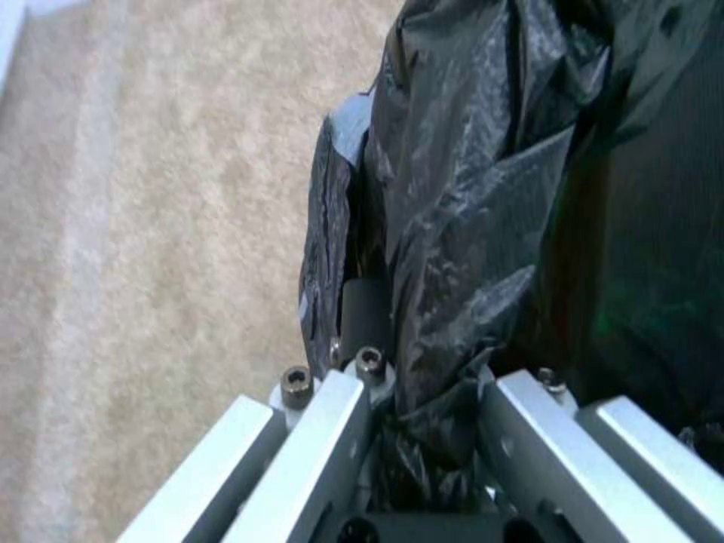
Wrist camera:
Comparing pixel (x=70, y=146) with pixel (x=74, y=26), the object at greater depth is pixel (x=74, y=26).
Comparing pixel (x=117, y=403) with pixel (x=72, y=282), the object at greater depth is pixel (x=72, y=282).
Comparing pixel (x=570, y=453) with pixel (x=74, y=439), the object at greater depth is pixel (x=74, y=439).
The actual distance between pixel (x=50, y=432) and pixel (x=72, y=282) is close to 15.4 cm.
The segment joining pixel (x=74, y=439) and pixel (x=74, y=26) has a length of 72.6 cm.
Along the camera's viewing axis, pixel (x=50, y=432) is 39.6 cm out.
